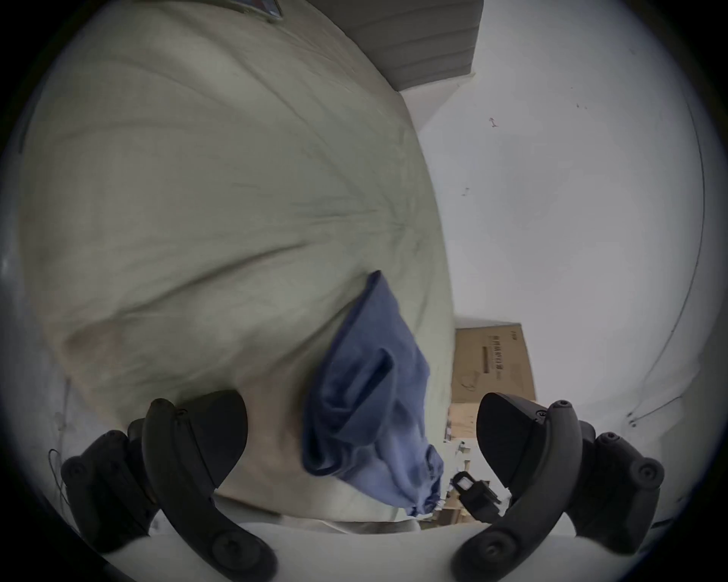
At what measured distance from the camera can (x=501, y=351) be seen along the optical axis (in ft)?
3.704

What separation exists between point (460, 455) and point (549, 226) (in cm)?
156.7

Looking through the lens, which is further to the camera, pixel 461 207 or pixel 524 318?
pixel 524 318

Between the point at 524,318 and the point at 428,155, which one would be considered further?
the point at 524,318

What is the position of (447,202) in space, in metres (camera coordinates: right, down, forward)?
(0.436, -0.465, 1.009)

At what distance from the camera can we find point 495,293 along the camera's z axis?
1.187m

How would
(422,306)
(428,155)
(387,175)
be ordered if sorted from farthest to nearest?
(428,155), (422,306), (387,175)

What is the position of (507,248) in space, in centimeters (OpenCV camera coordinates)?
(79.6, -24.3, 101.5)

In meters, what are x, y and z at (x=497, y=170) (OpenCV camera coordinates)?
(0.655, -0.599, 0.821)

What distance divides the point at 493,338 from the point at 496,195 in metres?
0.895

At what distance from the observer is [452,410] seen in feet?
3.323

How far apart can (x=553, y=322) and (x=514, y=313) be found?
0.331 meters

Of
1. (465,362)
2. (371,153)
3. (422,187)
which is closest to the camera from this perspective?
(371,153)

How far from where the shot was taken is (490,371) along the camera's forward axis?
3.449 ft

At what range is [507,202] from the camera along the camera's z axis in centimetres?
88.8

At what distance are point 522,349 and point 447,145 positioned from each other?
1.237 meters

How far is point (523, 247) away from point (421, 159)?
2.448 ft

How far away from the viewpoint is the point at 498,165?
0.803 metres

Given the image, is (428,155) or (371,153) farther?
(428,155)

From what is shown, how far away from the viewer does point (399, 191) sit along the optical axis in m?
0.362

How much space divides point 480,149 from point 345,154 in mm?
997

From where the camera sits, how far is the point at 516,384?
35.79 inches

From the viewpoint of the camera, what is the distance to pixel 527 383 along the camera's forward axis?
87.9 centimetres
